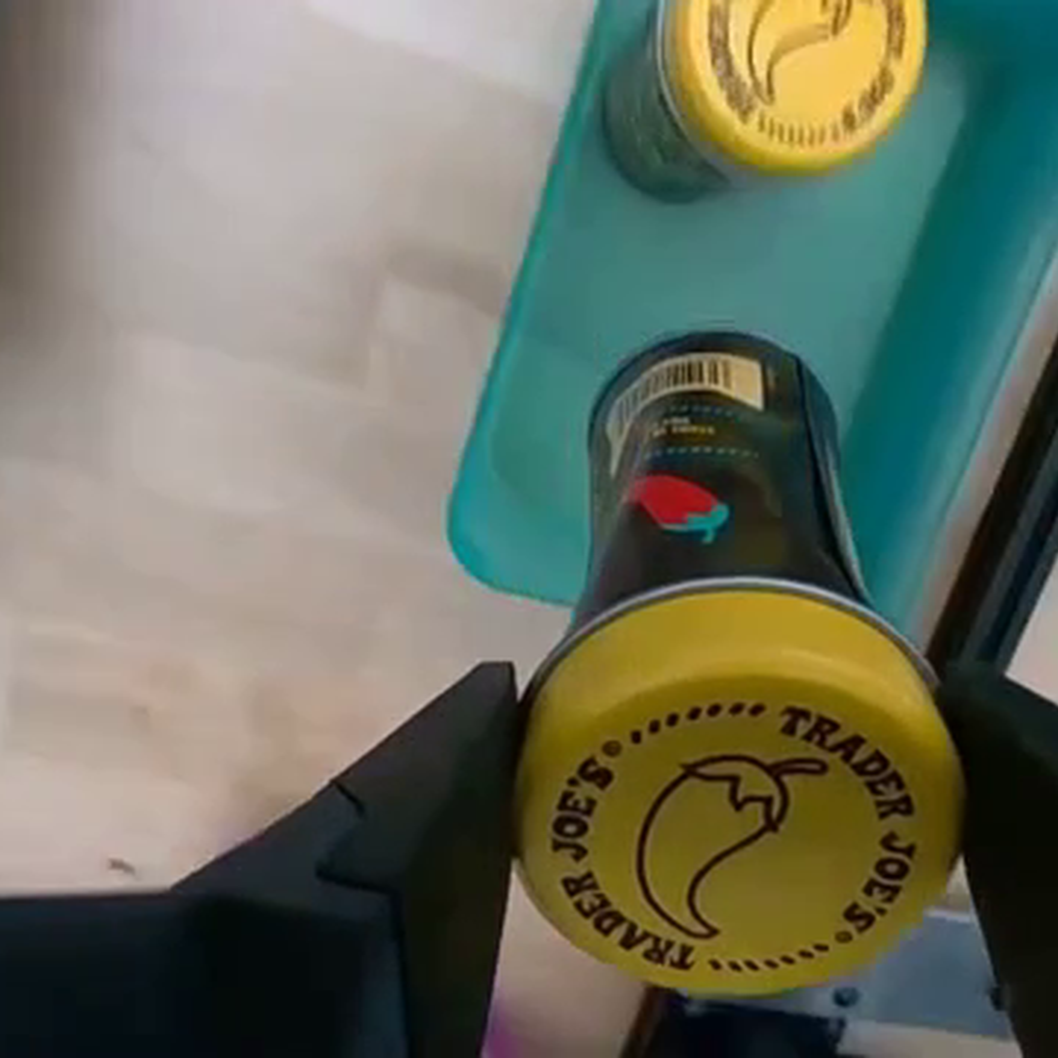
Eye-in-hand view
the teal bin at (880,263) distance from viewpoint:
12 inches
